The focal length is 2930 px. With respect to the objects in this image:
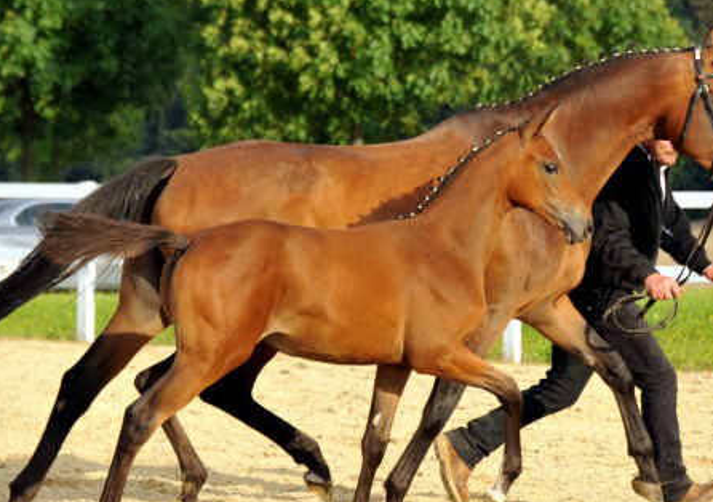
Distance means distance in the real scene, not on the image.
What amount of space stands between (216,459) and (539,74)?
5154 centimetres

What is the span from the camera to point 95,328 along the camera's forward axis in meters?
27.6

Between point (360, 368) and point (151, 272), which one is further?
point (360, 368)

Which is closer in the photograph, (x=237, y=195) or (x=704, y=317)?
(x=237, y=195)

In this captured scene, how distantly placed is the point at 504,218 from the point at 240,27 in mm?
47271

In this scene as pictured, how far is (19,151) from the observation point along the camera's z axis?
2420 inches

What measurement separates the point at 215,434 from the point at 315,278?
6.75 metres

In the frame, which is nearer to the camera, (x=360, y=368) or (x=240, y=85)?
(x=360, y=368)

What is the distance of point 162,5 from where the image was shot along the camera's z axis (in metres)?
60.0

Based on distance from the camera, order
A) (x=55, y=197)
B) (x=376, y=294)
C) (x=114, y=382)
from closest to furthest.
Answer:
1. (x=376, y=294)
2. (x=114, y=382)
3. (x=55, y=197)

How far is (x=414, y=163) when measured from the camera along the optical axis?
1265 centimetres

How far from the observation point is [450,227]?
11654 millimetres

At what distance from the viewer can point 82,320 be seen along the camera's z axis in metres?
26.3

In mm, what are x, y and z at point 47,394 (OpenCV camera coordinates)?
(-2178, 1008, 20633)

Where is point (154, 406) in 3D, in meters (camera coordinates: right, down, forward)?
(-0.75, 0.57, 10.80)

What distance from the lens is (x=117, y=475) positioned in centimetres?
1098

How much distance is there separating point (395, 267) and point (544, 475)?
396 cm

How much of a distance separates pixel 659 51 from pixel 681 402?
6.79 metres

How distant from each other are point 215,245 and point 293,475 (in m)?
4.63

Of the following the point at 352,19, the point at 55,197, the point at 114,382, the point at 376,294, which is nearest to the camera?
the point at 376,294

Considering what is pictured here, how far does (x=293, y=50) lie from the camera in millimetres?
57590

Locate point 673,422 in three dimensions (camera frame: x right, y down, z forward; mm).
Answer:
(1420, 769, 13069)

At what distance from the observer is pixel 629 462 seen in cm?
1565
